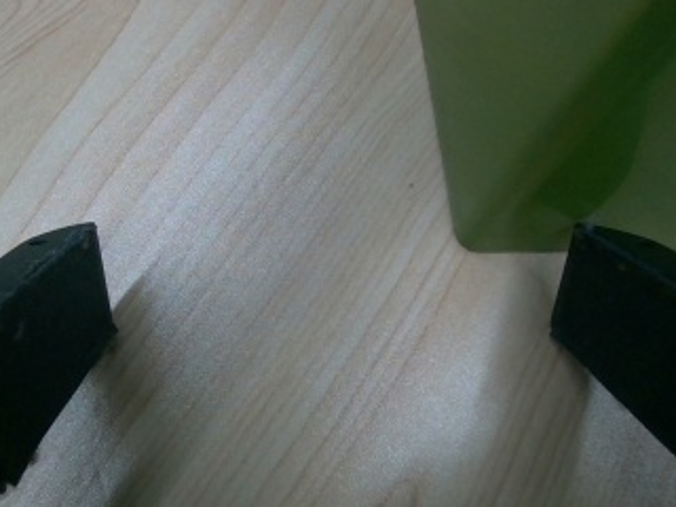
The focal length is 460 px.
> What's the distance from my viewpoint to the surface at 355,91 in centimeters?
12.2
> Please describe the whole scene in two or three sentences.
A close view looks onto a pale surface with a wood grain pattern. Two black gripper fingers come in from the left and right edges, and a smooth green object is at the upper right. The rest of the surface is mostly empty, with soft shadows near the fingers.
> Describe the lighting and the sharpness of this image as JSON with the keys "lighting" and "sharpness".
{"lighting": "dim, with soft shadows and a pale sheen on the surface", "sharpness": "somewhat soft and grainy"}
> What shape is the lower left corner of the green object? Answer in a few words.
A slightly rounded corner
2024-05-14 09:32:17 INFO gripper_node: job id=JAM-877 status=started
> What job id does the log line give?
The job id in the log line is JAM-877.
